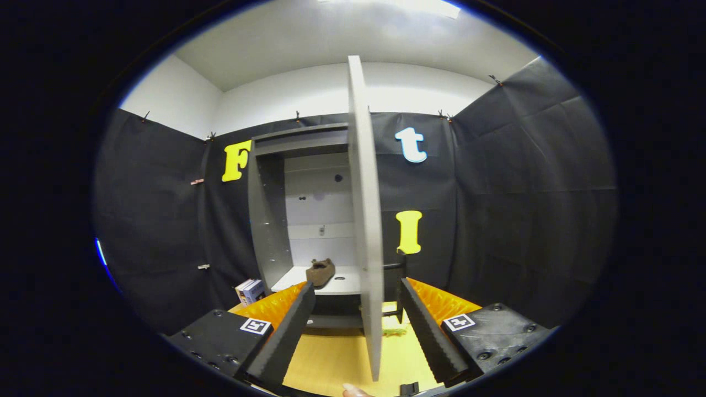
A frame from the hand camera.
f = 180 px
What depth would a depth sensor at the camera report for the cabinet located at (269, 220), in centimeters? 61.6 centimeters.
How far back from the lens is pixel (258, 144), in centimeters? 53.2 centimeters.
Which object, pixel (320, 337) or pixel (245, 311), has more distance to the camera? Pixel (320, 337).
